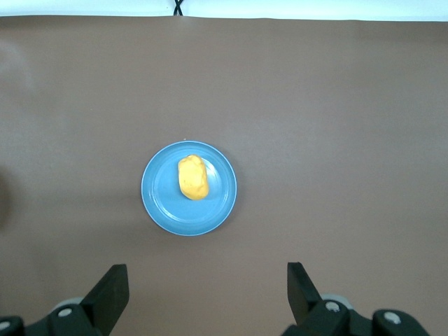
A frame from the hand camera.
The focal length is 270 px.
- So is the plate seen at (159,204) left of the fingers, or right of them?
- Hmm, left.
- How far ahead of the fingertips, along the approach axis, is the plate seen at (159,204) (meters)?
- Looks like 0.403 m.
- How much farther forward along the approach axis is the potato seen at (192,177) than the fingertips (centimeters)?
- The potato seen at (192,177): 37.5 cm.
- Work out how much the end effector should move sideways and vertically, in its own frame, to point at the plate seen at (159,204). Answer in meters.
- The alignment correction needed for the plate seen at (159,204) in the gripper's frame is 0.124 m to the left and 0.061 m down.
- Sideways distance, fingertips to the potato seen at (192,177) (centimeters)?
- 5.2 cm to the left to line up with the potato seen at (192,177).
